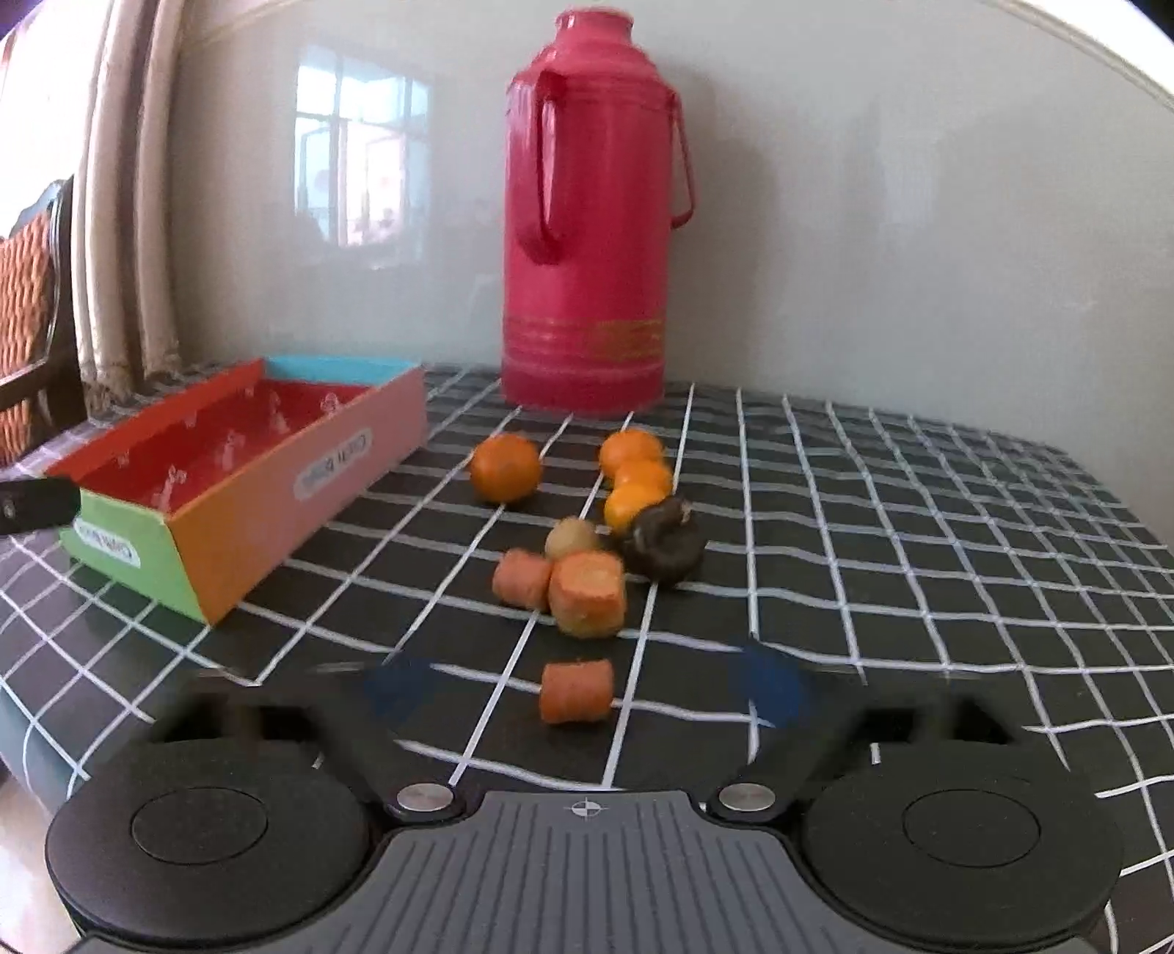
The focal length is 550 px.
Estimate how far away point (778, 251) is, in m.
0.468
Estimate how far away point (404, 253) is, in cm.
54.7
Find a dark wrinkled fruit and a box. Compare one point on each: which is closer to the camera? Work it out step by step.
Dark wrinkled fruit: pixel (662, 544), depth ≈ 23.7 cm
Box: pixel (221, 461), depth ≈ 33.9 cm
Comparison: 23.7 < 33.9
Closer to the camera: dark wrinkled fruit
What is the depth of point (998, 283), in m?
0.415
